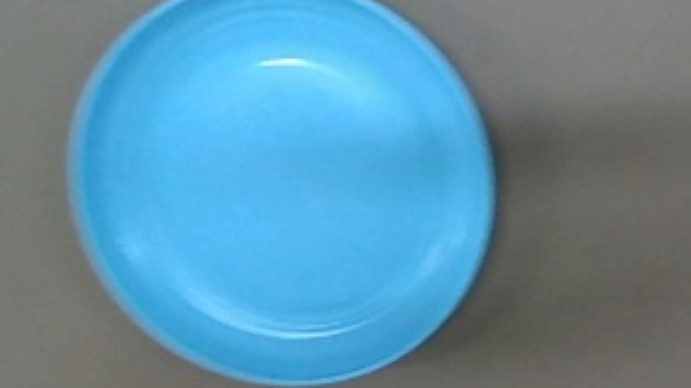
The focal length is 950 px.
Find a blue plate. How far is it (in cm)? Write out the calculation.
Location: (282, 172)
Opposite edges: (69, 180), (492, 180)
Size in pixels = 492 − 69 = 423 px
Actual size ≈ 19.8 cm
Depth = focal length × actual size ÷ size in pixels = 950 × 19.8 ÷ 423 = 44.5 cm
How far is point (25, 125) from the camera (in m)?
0.463
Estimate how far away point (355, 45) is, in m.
0.441
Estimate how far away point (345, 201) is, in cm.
46.3
